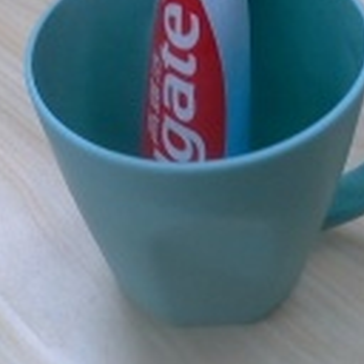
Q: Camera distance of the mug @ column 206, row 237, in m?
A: 0.16 m.
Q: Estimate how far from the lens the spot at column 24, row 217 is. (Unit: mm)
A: 250 mm.
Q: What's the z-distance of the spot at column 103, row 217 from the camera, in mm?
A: 162 mm.
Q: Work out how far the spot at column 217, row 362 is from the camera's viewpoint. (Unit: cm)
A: 21 cm.
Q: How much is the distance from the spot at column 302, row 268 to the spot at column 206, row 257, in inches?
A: 2 in.
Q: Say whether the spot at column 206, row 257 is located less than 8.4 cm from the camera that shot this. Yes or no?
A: No.
